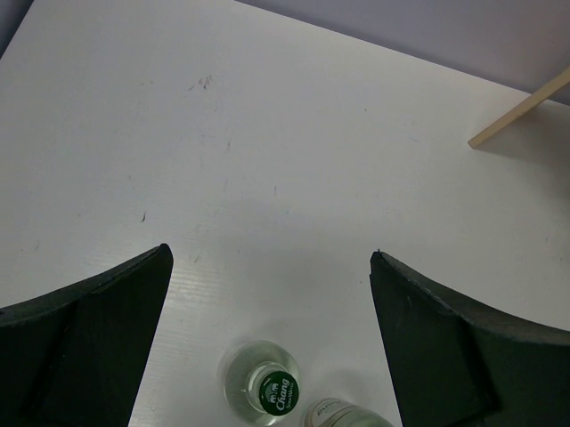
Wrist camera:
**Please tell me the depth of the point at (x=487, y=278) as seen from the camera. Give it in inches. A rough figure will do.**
19

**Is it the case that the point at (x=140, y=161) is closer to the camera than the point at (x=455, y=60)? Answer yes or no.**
yes

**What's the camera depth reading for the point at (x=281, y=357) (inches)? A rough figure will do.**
11

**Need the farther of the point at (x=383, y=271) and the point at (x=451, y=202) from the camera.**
point at (x=451, y=202)

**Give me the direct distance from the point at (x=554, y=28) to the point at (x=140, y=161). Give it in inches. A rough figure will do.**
25

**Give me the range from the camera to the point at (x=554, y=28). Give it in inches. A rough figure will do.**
21

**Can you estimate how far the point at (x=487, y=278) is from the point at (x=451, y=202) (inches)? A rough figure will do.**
5

